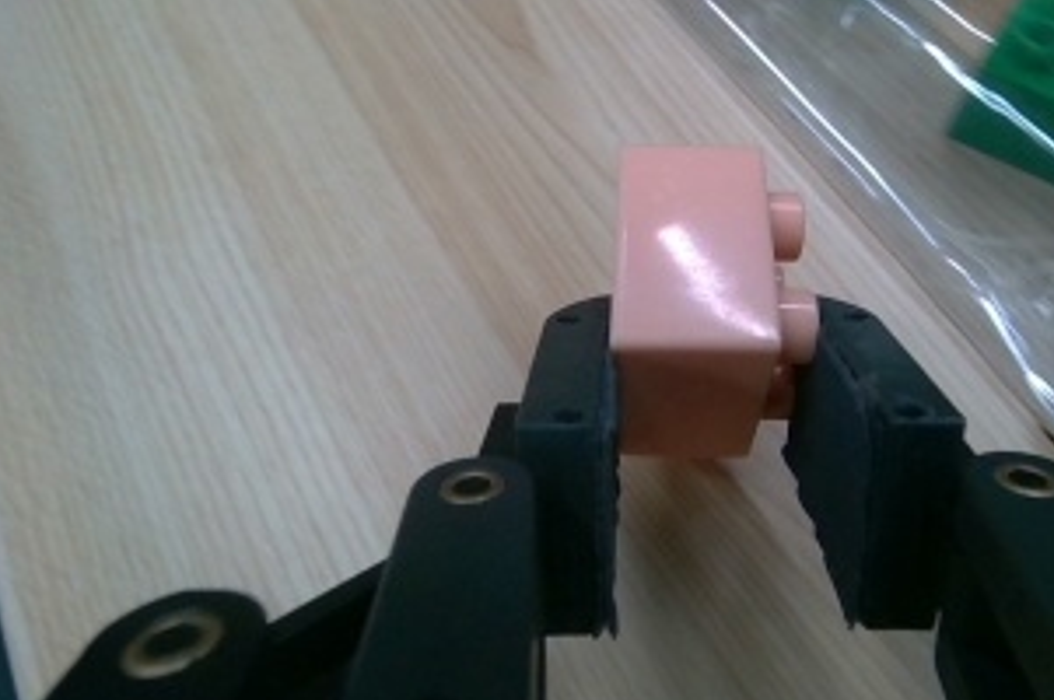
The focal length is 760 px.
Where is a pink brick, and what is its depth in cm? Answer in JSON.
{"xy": [695, 292], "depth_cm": 8.5}
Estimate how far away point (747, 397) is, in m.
0.086
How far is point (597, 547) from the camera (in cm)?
7.1
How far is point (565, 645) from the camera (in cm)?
11.0
